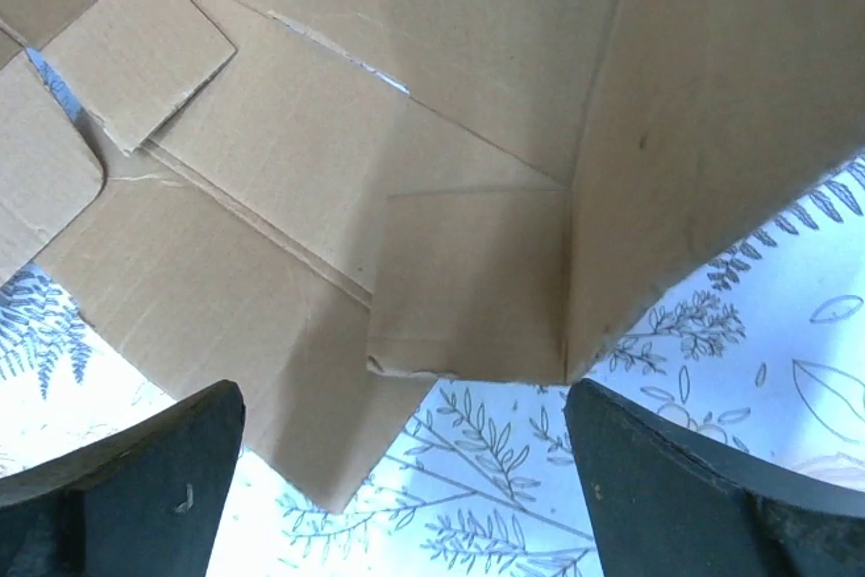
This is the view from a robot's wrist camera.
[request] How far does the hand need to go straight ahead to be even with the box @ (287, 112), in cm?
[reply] Close to 9.8 cm.
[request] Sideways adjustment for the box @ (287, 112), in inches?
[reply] Approximately 1.6 in left.
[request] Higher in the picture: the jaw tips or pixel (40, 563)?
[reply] The jaw tips are higher in the picture.
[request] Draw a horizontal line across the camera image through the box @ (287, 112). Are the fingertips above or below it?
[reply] The fingertips appear below the box @ (287, 112) in the camera image.
